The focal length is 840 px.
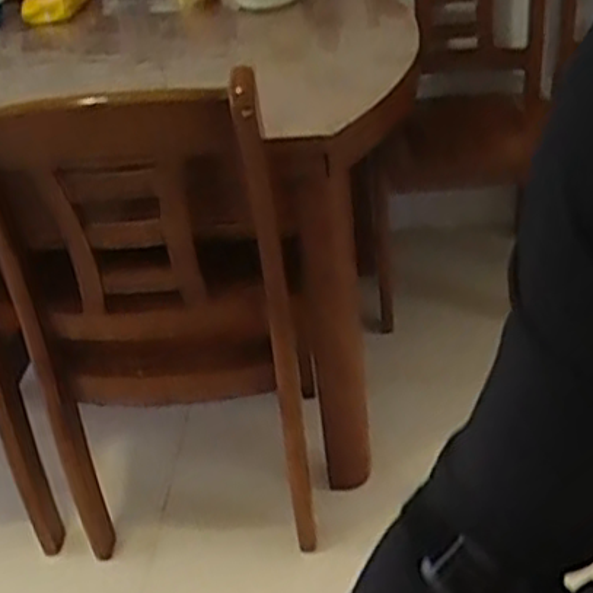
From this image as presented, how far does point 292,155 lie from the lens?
1.069 metres

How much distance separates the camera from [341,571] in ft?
4.795

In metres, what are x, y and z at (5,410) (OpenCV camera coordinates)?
(-0.476, 0.186, 1.365)

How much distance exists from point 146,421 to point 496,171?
0.897 m

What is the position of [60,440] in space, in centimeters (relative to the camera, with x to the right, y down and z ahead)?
(-37.5, 22.9, 133.0)

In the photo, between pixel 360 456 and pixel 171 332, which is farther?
pixel 360 456

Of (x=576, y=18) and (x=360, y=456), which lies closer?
(x=360, y=456)

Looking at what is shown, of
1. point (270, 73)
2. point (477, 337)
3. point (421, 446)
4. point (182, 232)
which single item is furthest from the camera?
point (477, 337)

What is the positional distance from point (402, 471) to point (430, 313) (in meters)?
0.404

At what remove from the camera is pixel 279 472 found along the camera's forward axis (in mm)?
1585

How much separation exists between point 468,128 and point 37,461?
1058 mm

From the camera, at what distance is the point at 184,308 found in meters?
1.199

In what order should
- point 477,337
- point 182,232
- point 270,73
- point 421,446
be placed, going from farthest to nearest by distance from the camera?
point 477,337 > point 421,446 > point 270,73 > point 182,232

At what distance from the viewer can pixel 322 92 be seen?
1.642m

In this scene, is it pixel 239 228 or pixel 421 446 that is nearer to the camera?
pixel 239 228

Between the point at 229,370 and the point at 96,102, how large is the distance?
474mm

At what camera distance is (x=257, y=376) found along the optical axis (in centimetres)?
128.5

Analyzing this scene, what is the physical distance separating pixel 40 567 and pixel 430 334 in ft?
2.992

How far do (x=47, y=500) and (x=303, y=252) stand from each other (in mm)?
677

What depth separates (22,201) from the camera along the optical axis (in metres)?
0.966

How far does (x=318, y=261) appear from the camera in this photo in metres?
1.244

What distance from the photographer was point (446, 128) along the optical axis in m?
1.702

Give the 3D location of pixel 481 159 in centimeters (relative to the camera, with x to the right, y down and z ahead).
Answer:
(38.8, -28.8, 177.1)
